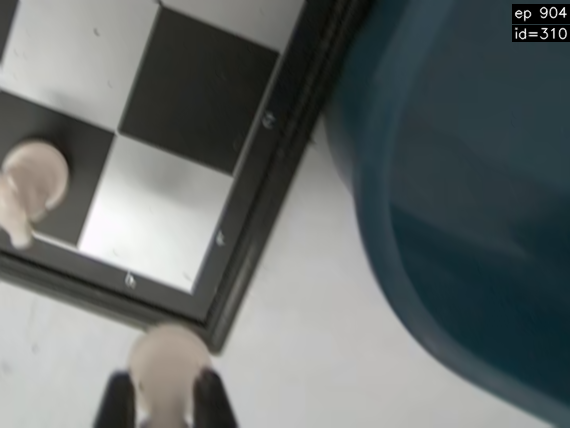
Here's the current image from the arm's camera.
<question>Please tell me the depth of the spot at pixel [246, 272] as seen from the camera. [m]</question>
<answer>0.16 meters.</answer>
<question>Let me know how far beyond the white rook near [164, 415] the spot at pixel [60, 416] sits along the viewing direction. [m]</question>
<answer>0.10 meters.</answer>
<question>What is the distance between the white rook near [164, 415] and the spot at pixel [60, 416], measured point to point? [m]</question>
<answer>0.12 meters.</answer>
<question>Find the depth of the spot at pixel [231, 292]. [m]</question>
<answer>0.17 meters.</answer>
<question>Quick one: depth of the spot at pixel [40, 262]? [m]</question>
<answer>0.15 meters.</answer>
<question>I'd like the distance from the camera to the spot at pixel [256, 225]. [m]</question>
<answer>0.16 meters.</answer>
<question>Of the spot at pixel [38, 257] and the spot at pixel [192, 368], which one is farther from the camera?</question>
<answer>The spot at pixel [38, 257].</answer>
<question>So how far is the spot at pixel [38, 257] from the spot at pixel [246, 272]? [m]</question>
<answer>0.06 meters.</answer>
